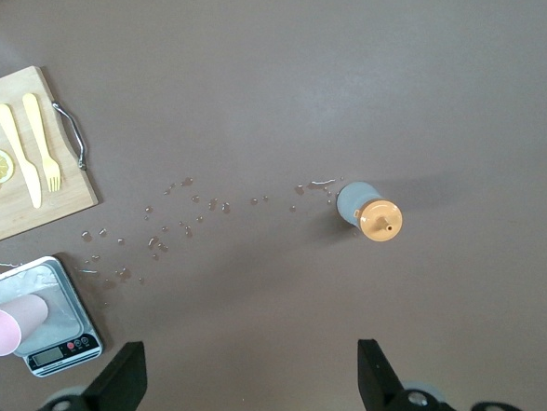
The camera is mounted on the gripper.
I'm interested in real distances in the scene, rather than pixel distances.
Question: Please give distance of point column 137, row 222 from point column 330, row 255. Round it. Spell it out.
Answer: Thirty-four centimetres.

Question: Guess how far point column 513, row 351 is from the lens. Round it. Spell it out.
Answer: Sixty-four centimetres.

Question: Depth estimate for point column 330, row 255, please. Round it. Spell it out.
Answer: Sixty-two centimetres.

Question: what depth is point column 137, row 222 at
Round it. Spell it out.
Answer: Sixty-three centimetres.

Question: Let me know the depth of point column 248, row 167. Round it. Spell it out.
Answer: Sixty-one centimetres.

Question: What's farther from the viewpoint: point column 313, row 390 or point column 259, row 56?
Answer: Point column 313, row 390.

